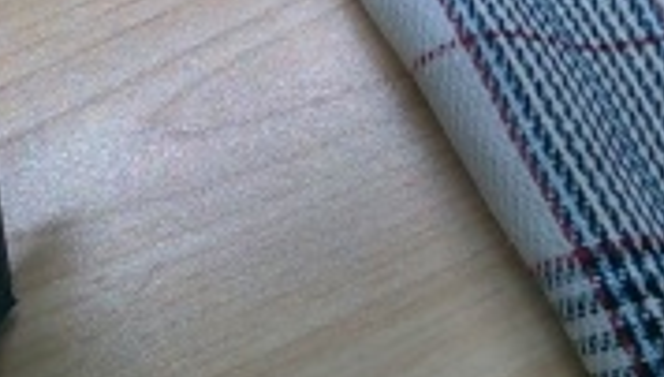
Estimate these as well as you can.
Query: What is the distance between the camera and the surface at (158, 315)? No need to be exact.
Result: 0.10 m
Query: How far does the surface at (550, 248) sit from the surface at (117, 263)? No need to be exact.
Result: 0.05 m
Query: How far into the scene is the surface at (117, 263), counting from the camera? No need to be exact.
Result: 0.10 m
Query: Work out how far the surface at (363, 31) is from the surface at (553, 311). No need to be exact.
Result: 0.04 m
